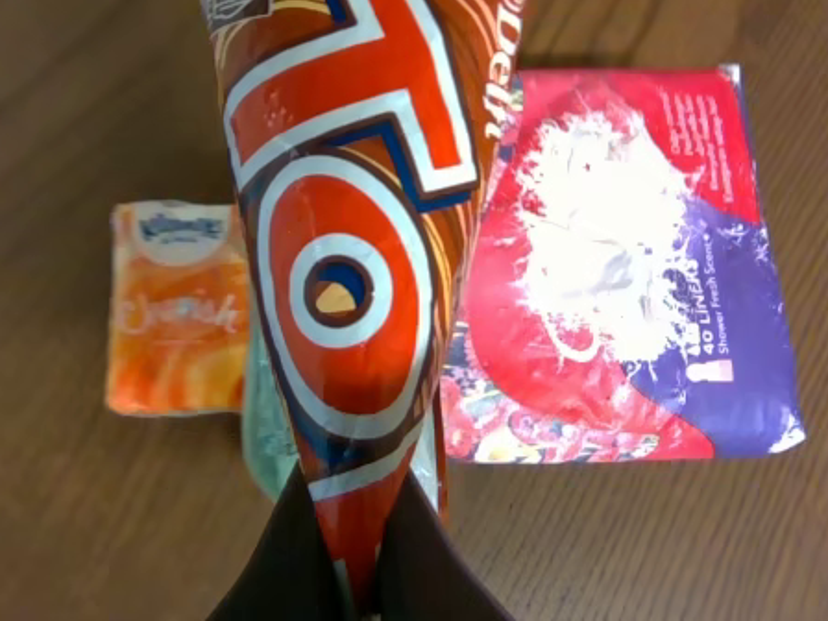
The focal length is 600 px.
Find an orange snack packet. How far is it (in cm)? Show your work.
Position in the image: (180, 331)
Endpoints: (176, 412), (183, 204)
Span in pixels = √((183 - 176)² + (412 - 204)²) = 208 px
True span ≈ 7.3 cm
Depth = focal length × true span / span in pixels = 600 × 7.3 / 208 = 21.1 cm
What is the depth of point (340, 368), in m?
0.063
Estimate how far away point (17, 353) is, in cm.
22.6
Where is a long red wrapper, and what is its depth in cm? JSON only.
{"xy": [365, 41], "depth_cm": 6.9}
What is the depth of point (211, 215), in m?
0.214
